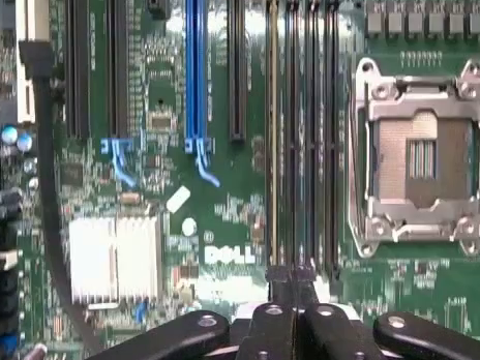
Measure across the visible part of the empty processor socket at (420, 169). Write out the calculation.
Actual size ≈ 8.5 cm
Endpoints: (419, 77), (422, 241)
Apparent size = √((422 - 419)² + (241 - 77)²) = 164 px
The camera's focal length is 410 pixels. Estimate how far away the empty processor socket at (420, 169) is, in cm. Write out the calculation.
Depth = focal length × actual size / apparent size = 410 × 8.5 / 164 = 21.2 cm
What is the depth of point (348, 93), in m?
0.212
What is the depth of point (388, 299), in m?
0.217
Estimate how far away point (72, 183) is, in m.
0.213
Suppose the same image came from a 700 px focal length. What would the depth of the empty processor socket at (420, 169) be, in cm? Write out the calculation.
Depth = focal length × actual size / apparent size = 700 × 8.5 / 164 = 36.3 cm
